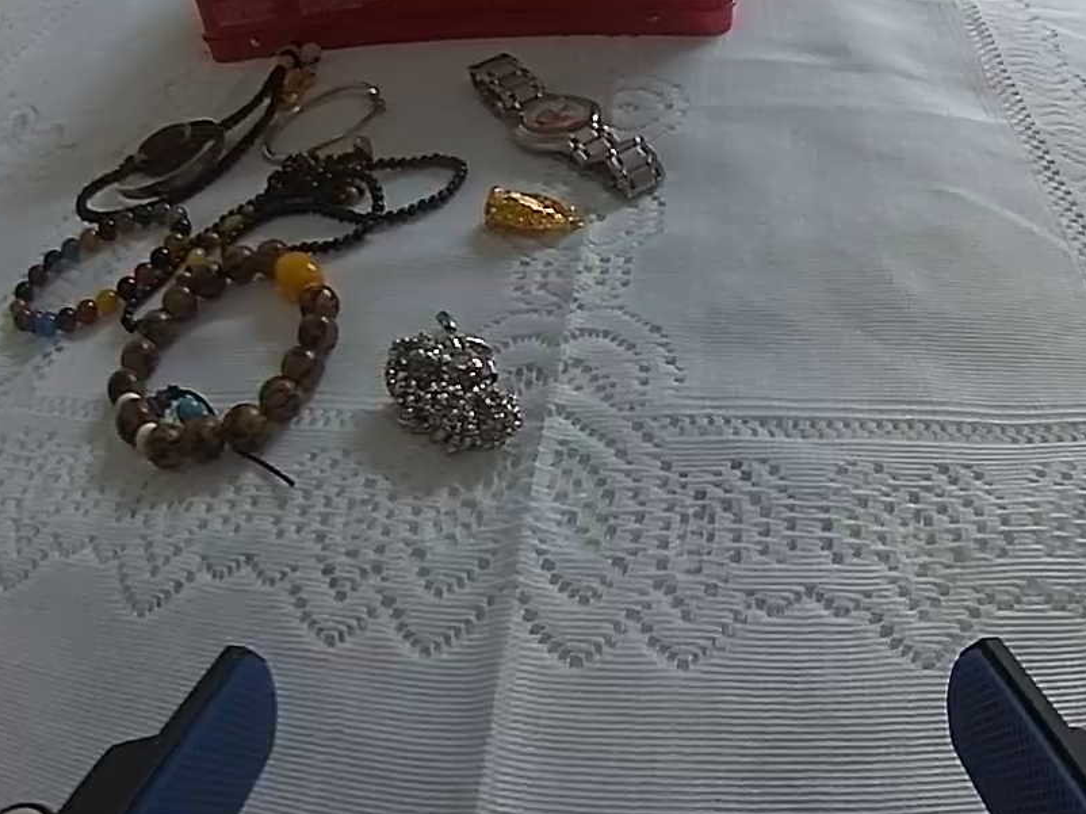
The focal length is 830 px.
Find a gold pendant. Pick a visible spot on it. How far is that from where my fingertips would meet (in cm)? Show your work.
Where the fingertips would meet: at (617, 641), depth ≈ 12.9 cm
Gold pendant: at (530, 210), depth ≈ 23.8 cm
Ahead = object depth - fingertip depth = 23.8 - 12.9 = 10.9 cm
Right of the fingertips ≈ -2.5 cm
Down from the fingertips ≈ -9.5 cm
Total distance = √(ahead² + right² + down²) = √(10.9² + (-2.5)² + (-9.5)²) = 14.7 cm
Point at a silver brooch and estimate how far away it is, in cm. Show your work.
Location: (455, 390)
Opposite edges: (397, 416), (496, 366)
Size in pixels = √((496 - 397)² + (416 - 366)²) = 111 px
Real size ≈ 2.6 cm
Distance = focal length · real size / size in pixels = 830 · 2.6 / 111 = 19.4 cm
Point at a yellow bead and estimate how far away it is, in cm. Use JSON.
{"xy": [298, 274], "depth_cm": 22.1}
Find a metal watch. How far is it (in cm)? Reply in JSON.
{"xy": [568, 126], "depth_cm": 26.4}
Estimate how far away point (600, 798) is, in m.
0.140
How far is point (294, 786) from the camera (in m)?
0.142
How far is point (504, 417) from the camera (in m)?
0.189
